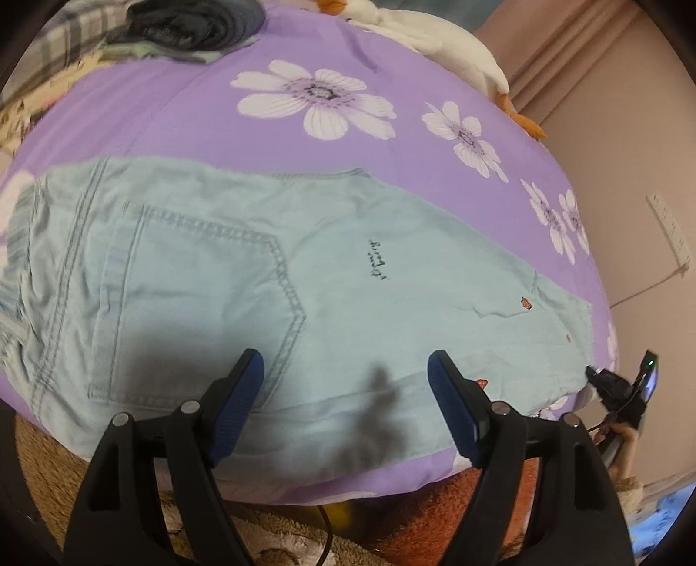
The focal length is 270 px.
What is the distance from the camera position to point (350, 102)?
1.034ft

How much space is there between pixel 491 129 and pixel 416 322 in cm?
64.4

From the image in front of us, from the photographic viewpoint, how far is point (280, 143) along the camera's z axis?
0.21 metres

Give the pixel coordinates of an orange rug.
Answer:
(417, 513)

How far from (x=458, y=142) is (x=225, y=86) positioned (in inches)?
15.99

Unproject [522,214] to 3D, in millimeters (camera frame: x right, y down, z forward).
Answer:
(320, -129, 405)

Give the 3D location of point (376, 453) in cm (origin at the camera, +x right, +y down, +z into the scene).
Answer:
(1.6, 9.3, 12.6)

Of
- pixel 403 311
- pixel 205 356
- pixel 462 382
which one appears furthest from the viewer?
pixel 403 311

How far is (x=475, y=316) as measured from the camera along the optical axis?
0.21 meters

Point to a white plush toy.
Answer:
[435,39]

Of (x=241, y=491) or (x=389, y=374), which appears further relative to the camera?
(x=389, y=374)

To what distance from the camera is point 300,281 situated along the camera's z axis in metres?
0.15

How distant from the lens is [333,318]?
6.05 inches

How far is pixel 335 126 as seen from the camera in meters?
0.27

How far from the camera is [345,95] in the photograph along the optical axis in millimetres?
323

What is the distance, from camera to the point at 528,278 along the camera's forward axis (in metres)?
0.27

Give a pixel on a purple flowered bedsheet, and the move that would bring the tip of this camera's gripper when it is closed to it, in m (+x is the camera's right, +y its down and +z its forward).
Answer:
(209, 130), offset (-0.125, -0.173, 0.056)

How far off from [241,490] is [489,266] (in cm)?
26.7

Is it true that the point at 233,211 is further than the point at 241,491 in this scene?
Yes

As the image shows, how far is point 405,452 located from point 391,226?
161 millimetres
